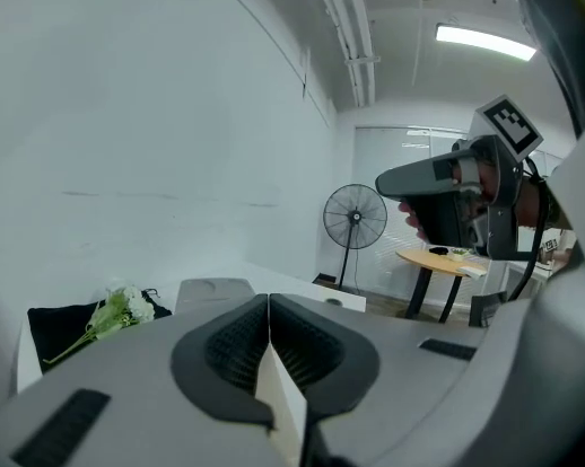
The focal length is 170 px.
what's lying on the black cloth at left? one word flowers
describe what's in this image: A wrist-view shot of dark gripper jaws over a pale surface, with white flowers on a black cloth to the left, a standing fan in the back and a second handheld gripper device on the right.
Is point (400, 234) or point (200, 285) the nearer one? point (200, 285)
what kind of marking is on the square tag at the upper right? black and white fiducial pattern
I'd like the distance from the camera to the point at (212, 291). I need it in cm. approximately 40.5 cm
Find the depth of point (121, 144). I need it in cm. approximately 27.1 cm
